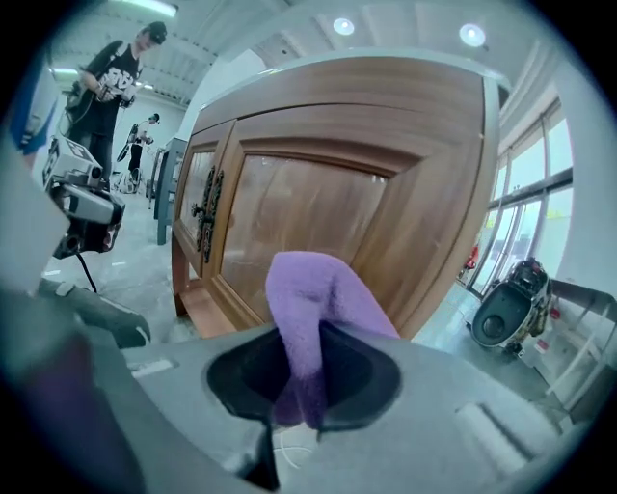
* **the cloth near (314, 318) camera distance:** 8.3 centimetres
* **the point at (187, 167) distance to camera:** 28.4 centimetres
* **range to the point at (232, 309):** 17.7 centimetres
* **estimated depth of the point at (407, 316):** 7.7 centimetres
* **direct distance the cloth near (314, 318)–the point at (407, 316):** 5.9 centimetres
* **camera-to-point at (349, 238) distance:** 9.9 centimetres
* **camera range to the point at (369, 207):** 8.9 centimetres
